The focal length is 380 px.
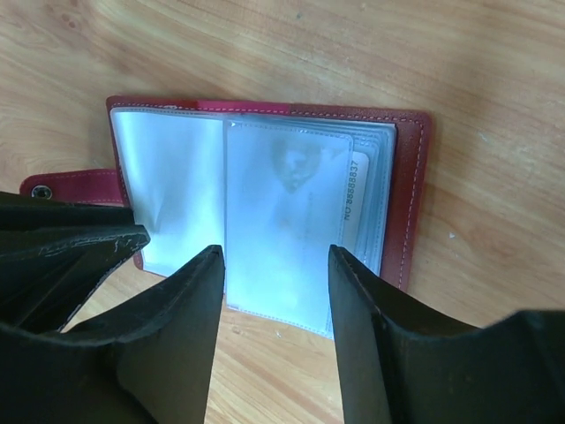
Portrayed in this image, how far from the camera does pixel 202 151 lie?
176 millimetres

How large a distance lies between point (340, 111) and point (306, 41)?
0.031 m

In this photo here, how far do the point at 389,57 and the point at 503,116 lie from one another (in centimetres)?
4.5

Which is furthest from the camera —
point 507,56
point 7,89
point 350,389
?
point 7,89

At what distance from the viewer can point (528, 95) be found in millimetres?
128

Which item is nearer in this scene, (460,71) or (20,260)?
(460,71)

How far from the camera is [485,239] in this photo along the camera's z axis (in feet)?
0.488

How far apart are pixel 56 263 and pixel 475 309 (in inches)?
7.27

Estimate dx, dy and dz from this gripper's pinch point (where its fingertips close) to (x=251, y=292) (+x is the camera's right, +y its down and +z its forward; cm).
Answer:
(-0.7, 2.3, 3.9)

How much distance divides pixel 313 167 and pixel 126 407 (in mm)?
112

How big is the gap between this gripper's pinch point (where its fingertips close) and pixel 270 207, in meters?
0.028

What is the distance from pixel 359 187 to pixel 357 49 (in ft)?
0.172

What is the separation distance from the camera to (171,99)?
7.21 inches

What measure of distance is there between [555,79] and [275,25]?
10.1 centimetres

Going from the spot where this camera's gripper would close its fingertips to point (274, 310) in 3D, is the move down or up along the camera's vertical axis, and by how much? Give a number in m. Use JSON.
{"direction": "down", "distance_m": 0.031}

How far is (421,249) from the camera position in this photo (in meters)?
0.160

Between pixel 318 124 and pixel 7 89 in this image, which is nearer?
pixel 318 124

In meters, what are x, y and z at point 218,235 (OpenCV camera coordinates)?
(-0.032, 0.012, 0.188)

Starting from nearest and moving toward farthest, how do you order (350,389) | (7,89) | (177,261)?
(350,389) < (177,261) < (7,89)

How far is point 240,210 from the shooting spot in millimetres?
177

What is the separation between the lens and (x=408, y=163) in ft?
0.483

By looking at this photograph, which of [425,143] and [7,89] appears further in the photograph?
[7,89]

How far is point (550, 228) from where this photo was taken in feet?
0.454

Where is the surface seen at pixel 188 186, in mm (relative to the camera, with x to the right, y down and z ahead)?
(-47, -12, 186)

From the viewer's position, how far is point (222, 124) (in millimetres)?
166

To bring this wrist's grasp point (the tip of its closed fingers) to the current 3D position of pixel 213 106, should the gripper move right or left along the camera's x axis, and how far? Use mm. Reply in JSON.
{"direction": "left", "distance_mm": 23}

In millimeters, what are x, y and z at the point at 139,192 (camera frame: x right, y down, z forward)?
(-77, -11, 201)
